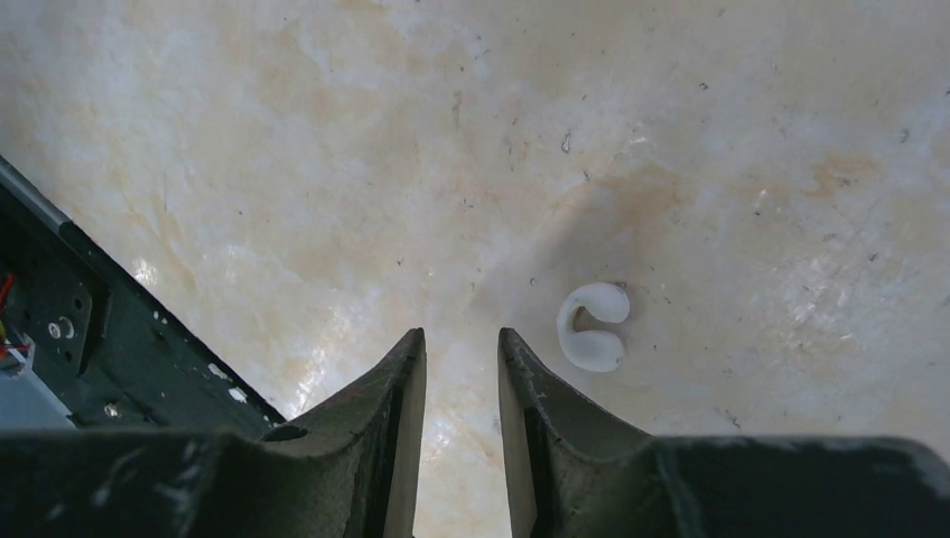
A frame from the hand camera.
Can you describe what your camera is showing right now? My two dark gripper fingers are pointing at a stained, pale surface with a small white C-shaped object on it, and part of a dark metal frame shows at the left.
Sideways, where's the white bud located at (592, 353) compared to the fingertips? 4.2 centimetres to the right
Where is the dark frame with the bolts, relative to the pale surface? Next to it, on the left side
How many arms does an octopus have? Eight
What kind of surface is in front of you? It is a pale, slightly shiny surface with brownish stains and small scuffs.
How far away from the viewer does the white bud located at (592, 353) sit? 15.6 centimetres
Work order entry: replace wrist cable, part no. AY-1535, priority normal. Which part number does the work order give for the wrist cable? AY-1535
